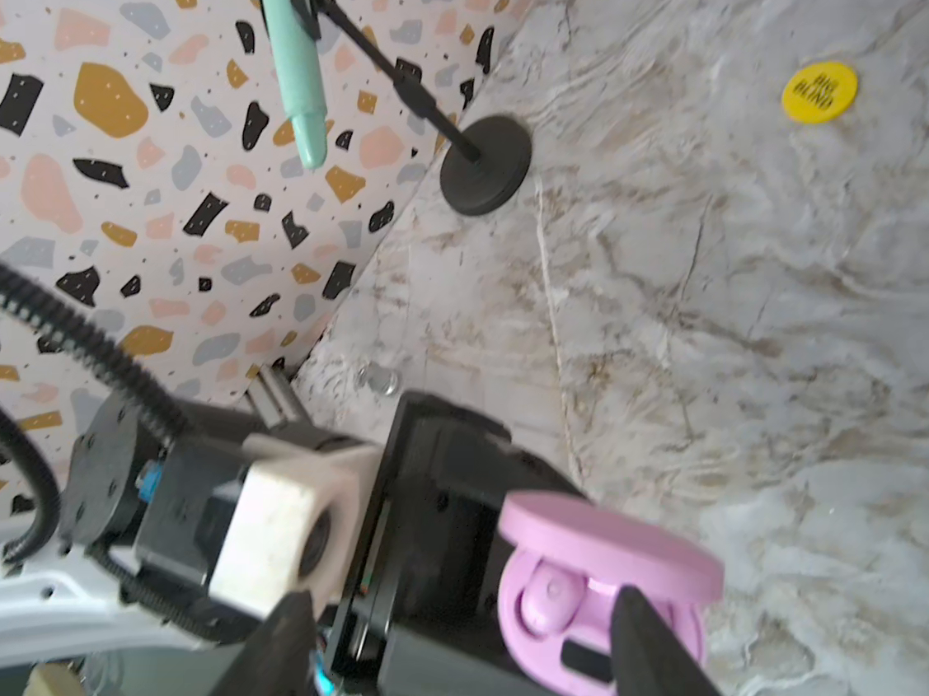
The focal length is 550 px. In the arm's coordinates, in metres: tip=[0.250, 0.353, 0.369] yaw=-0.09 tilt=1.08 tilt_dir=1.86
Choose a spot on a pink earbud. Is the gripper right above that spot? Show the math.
Pink earbud: pixel (553, 593)
Going straight down, the gripper lands at: (776, 614)
Gap right in the picture ≈ -0.021 m
Gap up in the picture ≈ 0.006 m
Picture right, in the arm's axes = (cos(yaw), sin(yaw)) = (cos(-0.09), sin(-0.09)) = (0.996, -0.090)
Picture up, in the arm's axes = (-sin(yaw), cos(yaw)) = (0.090, 0.996)
Move = gap right * picture right + gap up * picture up = -0.021 * (0.996, -0.090) + 0.006 * (0.090, 0.996) = (-0.020, 0.008) m
Goal = tip + move = (0.250, 0.353) + (-0.020, 0.008) = (0.230, 0.361) m
Length of the move = sqrt((-0.020)^2 + 0.008^2) = 0.022 m
Lined up (within 0.02 m)? 0.022 >= 0.02, so no
